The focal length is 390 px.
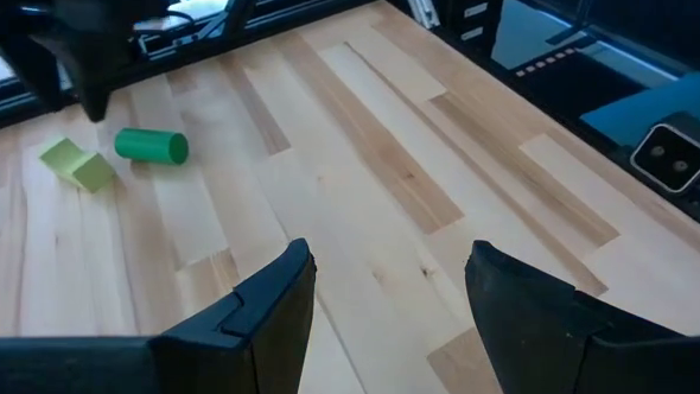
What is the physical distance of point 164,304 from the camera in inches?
11.14

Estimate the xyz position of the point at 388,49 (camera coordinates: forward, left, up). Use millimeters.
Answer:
(466, -47, 180)

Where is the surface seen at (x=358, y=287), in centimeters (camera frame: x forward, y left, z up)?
(27.7, -0.6, -6.5)

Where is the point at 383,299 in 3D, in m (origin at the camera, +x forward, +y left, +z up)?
(0.270, -0.024, -0.072)

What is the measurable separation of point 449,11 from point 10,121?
60.8 cm

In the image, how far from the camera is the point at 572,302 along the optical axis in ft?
0.225

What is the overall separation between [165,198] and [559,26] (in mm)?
2158

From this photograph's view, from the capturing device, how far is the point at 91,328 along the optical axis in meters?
0.276

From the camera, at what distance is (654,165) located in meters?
0.292

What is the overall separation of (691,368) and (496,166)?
0.310 meters

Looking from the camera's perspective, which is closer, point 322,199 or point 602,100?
point 322,199

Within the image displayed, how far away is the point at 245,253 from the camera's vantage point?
30.4cm

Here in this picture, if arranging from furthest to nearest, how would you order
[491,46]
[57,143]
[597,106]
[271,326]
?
1. [597,106]
2. [491,46]
3. [57,143]
4. [271,326]

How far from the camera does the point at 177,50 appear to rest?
0.471 m

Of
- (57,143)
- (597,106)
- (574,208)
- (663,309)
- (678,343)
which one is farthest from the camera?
(597,106)

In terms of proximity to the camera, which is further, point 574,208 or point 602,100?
point 602,100

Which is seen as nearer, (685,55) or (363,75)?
(363,75)

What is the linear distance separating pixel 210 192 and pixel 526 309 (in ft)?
1.040

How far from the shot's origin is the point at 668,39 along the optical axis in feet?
5.227

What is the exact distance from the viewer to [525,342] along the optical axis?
75 mm

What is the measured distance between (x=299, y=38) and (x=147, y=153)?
0.823 ft

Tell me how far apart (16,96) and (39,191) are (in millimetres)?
162

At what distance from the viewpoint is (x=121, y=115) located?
1.419 ft
